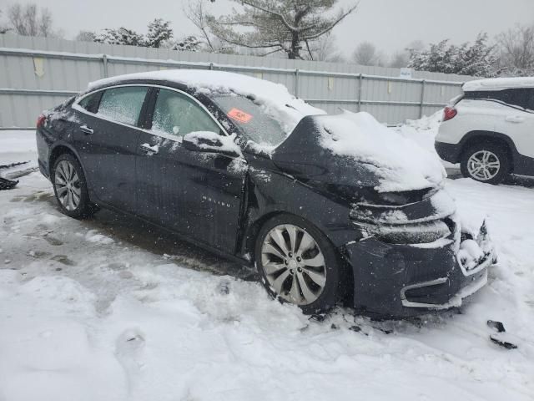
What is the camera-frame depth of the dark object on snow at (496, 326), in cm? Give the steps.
Edges: (486, 324), (504, 328)
Physical span across the line of sight ≈ 12.0 cm
Span in the image = sqrt((504 - 486)^2 + (328 - 324)^2) = 18 px
Focal length ≈ 420 px
Distance from the camera = focal length * physical span / span in the image = 420 * 12.0 / 18 = 280.0 cm
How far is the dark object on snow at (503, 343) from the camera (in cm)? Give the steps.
Edges: (489, 339), (516, 348)
Physical span across the line of sight ≈ 17.3 cm
Span in the image = sqrt((516 - 489)^2 + (348 - 339)^2) = 28 px
Distance from the camera = focal length * physical span / span in the image = 420 * 17.3 / 28 = 259.5 cm
